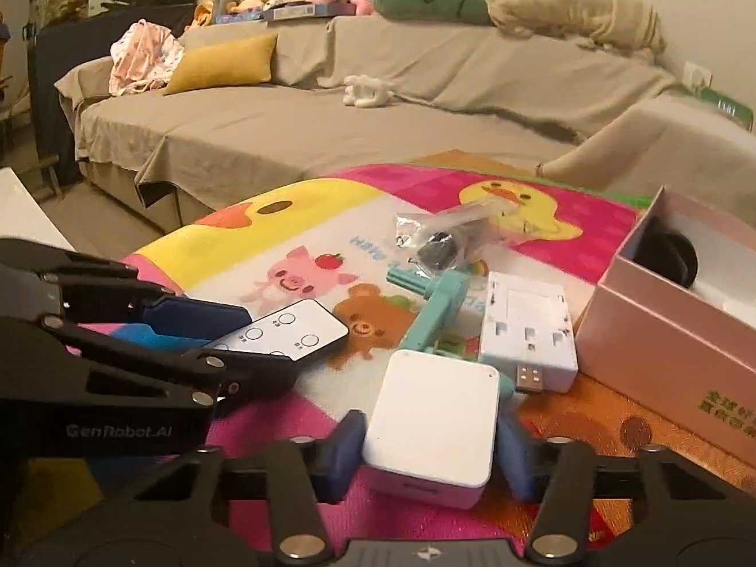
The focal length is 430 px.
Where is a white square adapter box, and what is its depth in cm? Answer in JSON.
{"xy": [434, 426], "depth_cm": 13.1}
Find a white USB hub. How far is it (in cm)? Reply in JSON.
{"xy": [529, 328], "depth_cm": 21.4}
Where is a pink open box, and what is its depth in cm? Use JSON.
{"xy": [728, 357], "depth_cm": 16.0}
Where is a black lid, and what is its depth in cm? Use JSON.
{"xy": [666, 259], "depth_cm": 27.6}
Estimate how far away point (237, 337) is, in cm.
19.5
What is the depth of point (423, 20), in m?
1.041
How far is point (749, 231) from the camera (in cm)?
27.8
